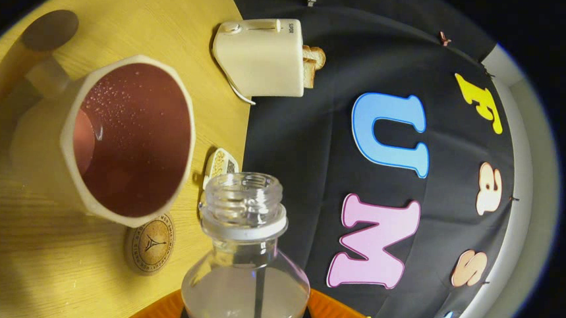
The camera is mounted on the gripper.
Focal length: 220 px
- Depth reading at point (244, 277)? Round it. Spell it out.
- eight centimetres
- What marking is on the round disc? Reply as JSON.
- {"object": "round disc", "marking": "dark tower-like design"}
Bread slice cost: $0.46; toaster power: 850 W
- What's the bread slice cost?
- $0.46 per slice
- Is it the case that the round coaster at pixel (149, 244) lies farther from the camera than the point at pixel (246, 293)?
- yes
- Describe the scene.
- The view is turned sideways, showing a light wooden surface with a cream faceted vessel, a toaster holding bread and a round disc. A clear bottle with an open threaded neck is close to the camera, between orange gripper parts. Colourful letters are attached to black cloth in the background.
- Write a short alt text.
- A clear bottle, a faceted cup and a toaster at a wooden table, with colourful letters on black cloth behind.
